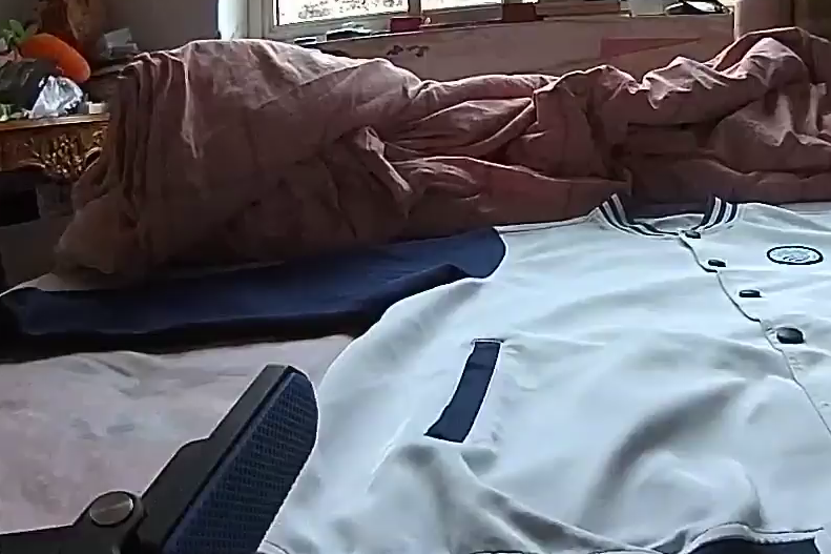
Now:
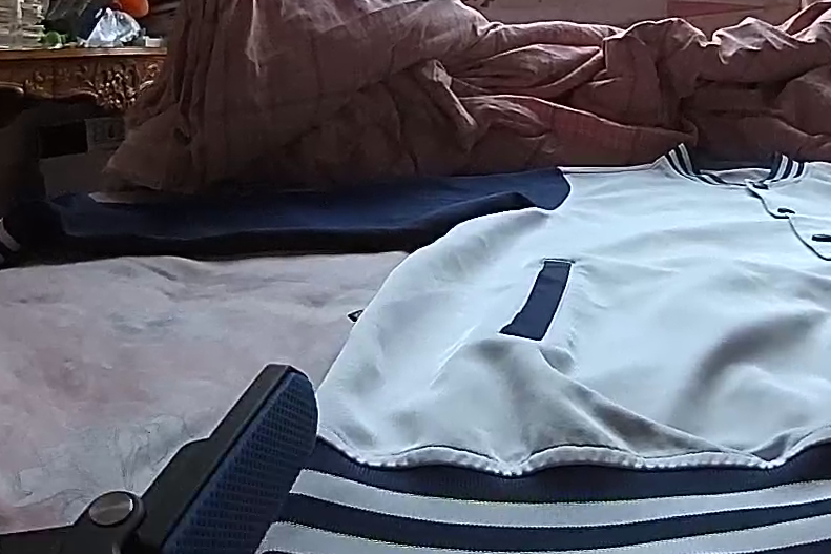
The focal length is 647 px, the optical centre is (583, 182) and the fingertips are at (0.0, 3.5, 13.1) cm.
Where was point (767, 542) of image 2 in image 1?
out of view
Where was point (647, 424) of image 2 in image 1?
[557, 525]
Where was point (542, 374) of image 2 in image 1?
[461, 482]
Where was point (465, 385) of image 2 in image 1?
[396, 491]
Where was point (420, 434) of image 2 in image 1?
[356, 545]
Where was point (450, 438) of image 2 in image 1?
[382, 548]
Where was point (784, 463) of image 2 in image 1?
out of view
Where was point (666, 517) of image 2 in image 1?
out of view
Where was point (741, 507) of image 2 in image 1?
out of view
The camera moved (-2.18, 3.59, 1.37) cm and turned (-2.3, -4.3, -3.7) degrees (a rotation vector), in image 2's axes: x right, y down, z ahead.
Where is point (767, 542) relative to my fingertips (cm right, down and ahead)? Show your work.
Match in image 1: out of view, so can't triangulate
Estimated depth ≈ 14.1 cm
Right of the camera ≈ 4.7 cm
Down from the camera ≈ 9.1 cm
From the fingertips = (right, down, depth) - fingertips = (4.7, 9.1, 14.1) - (0.0, 3.5, 13.1) = (4.7, 5.6, 1.0) cm
Between the fingers? no
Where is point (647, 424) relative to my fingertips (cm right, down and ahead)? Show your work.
Match in image 1: (557, 525)
Lens distortion: too large to triangulate
Estimated depth ≈ 20.2 cm
Right of the camera ≈ 2.1 cm
Down from the camera ≈ 8.0 cm
From the fingertips = (right, down, depth) - fingertips = (2.1, 8.0, 20.2) - (0.0, 3.5, 13.1) = (2.1, 4.5, 7.1) cm
Between the fingers? no
